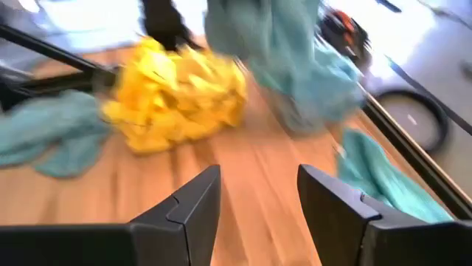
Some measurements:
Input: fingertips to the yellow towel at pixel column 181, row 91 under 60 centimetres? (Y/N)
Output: Y.
